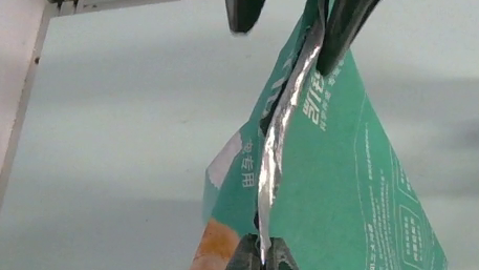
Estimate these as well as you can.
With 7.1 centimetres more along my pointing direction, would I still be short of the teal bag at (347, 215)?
nope

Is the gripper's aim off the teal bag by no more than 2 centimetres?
nope

